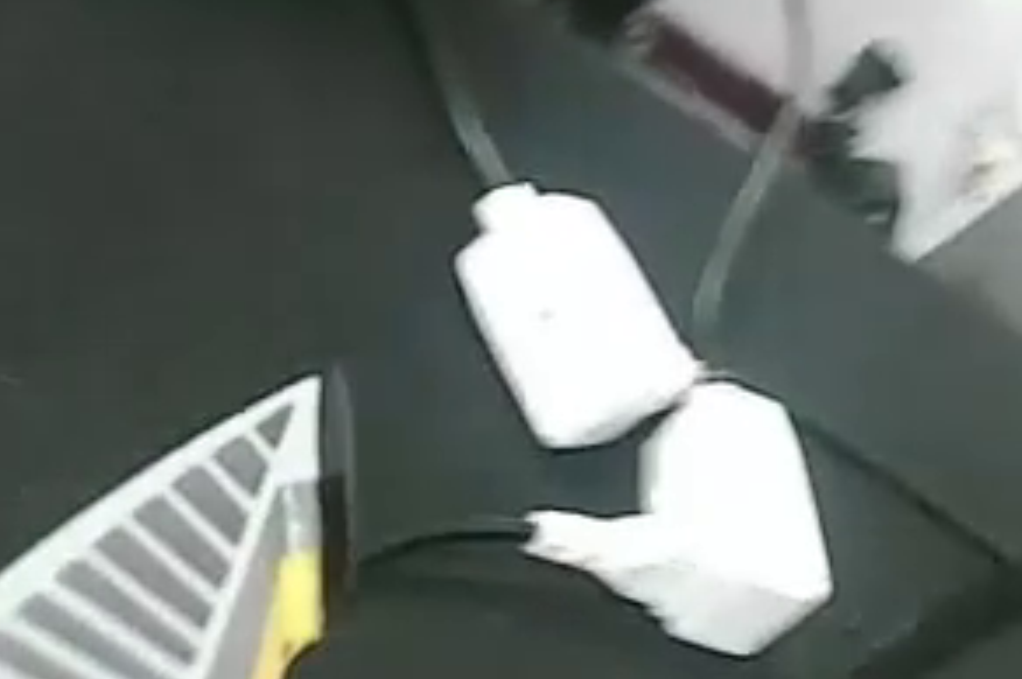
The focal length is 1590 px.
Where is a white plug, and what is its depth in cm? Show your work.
Pixel: (582, 337)
Edge pixels: (494, 190), (631, 426)
Size in pixels = √((631 - 494)² + (426 - 190)²) = 273 px
Physical size ≈ 6.0 cm
Depth = focal length · physical size / size in pixels = 1590 · 6.0 / 273 = 34.9 cm
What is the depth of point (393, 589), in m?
0.285
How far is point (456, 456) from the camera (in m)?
0.312
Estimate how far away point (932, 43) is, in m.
1.477
